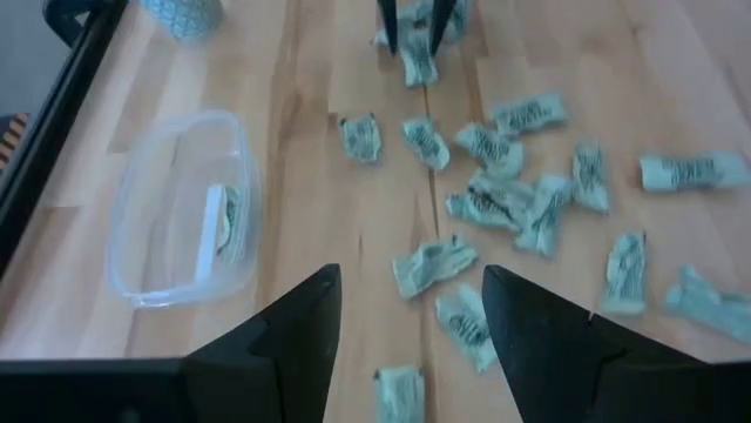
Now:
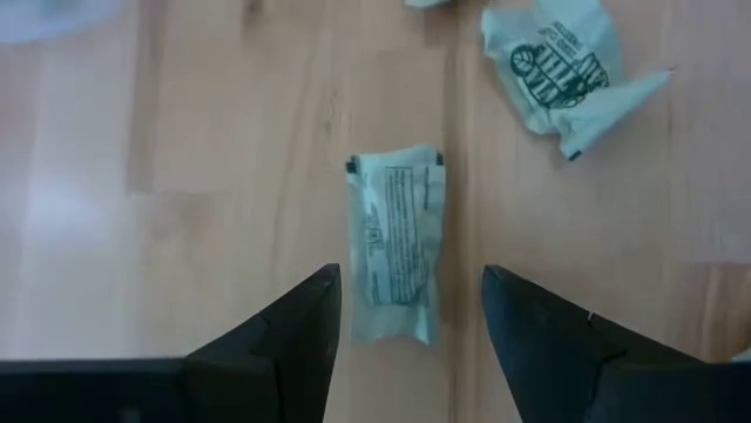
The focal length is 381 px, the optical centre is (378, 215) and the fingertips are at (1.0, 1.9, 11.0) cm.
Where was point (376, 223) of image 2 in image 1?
[391, 408]
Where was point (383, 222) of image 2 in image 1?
[394, 407]
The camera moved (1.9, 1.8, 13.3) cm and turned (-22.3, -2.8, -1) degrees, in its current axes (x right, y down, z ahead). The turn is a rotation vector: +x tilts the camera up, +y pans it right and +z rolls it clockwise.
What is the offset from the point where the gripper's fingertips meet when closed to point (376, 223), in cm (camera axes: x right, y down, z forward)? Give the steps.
Same point in image 1: (391, 408)
Lens distortion: small, but the point shifts too little to triangulate reliably
Depth ~ 11.5 cm
Right of the camera = (x - centre x) * depth / focal length = (376 - 378) * 11.5 / 381 = -0.1 cm
Down from the camera = (y - centre y) * depth / focal length = (223 - 215) * 11.5 / 381 = 0.2 cm
From the fingertips = (right, down, depth) - fingertips = (-0.1, 0.2, 11.5) - (1.0, 1.9, 11.0) = (-1.1, -1.7, 0.5) cm
Between the fingers? maybe
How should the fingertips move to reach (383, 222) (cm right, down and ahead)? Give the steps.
Same point in image 1: (394, 407)
Lens distortion: small, but the point shifts too little to triangulate reliably
Depth ~ 11.4 cm
Right of the camera = (x - centre x) * depth / focal length = (383 - 378) * 11.4 / 381 = 0.1 cm
Down from the camera = (y - centre y) * depth / focal length = (222 - 215) * 11.4 / 381 = 0.2 cm
From the fingertips = (right, down, depth) - fingertips = (0.1, 0.2, 11.4) - (1.0, 1.9, 11.0) = (-0.9, -1.7, 0.4) cm
Between the fingers? maybe
